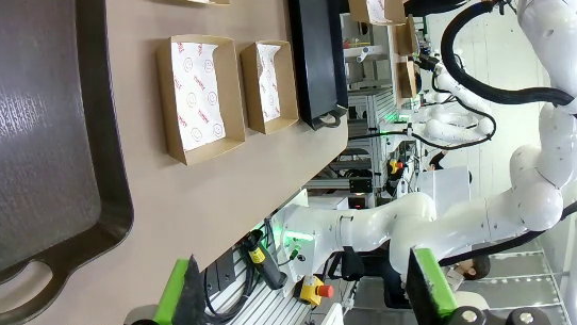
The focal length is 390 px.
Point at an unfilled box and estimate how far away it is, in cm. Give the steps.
Pixel: (197, 64)
Endpoints: (193, 35), (208, 158)
Size in the image = √((208 - 193)² + (158 - 35)²) = 124 px
Physical size ≈ 15.4 cm
Depth = focal length × physical size / size in the image = 390 × 15.4 / 124 = 48.4 cm
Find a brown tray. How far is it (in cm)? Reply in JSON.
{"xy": [55, 194], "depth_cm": 27.3}
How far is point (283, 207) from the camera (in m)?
1.01
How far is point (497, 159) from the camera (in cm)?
418.4
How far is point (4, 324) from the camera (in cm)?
19.0
